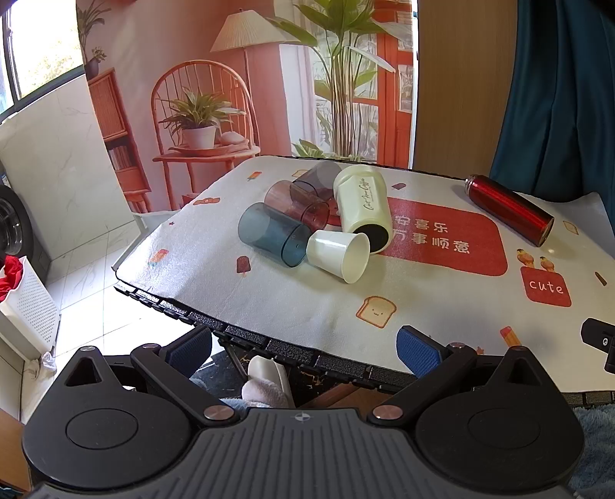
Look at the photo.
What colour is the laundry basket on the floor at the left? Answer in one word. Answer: White
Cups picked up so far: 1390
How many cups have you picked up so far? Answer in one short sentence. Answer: I have picked up 1390 cups so far.
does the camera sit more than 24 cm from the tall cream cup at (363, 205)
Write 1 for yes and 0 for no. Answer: 1
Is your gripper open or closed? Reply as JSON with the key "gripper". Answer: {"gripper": "open"}
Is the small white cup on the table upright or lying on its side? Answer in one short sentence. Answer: The small white cup is lying on its side.
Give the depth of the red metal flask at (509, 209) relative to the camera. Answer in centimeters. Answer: approximately 41.7 cm
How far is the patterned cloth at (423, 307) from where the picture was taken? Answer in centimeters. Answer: approximately 33.4 cm
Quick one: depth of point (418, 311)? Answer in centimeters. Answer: approximately 33.0 cm
